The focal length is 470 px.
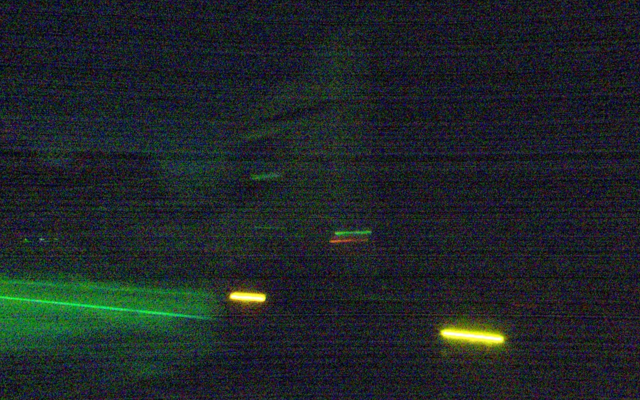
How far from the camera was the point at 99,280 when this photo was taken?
65.7ft

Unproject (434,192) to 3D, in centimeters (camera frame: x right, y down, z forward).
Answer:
(106, -7, 426)

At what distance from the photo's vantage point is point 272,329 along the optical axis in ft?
18.1

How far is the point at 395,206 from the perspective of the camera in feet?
15.3

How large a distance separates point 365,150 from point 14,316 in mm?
9229

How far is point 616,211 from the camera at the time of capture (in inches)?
129

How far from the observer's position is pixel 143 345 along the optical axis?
7149 millimetres

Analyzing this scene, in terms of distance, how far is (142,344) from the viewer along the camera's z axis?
725 centimetres

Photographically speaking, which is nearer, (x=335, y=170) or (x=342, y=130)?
(x=342, y=130)

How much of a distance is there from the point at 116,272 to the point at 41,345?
39.6 feet

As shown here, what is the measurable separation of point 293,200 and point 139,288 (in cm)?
1358

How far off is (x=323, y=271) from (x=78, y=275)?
18.6m

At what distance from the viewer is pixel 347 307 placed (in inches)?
191

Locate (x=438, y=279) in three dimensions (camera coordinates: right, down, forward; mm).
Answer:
(1304, 834, 5027)

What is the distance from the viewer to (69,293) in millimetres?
15677

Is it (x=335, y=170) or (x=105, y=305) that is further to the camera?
(x=105, y=305)

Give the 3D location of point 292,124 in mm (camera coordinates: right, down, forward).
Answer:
(-296, -834, 5604)

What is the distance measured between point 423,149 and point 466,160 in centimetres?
41

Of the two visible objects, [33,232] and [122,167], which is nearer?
[33,232]

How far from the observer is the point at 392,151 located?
4.73m

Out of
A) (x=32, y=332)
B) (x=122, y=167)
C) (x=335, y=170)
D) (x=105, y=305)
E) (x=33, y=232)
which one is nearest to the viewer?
(x=335, y=170)

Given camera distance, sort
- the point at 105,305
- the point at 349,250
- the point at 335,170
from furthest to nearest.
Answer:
the point at 105,305
the point at 335,170
the point at 349,250

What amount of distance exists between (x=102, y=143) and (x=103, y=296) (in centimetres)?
2035
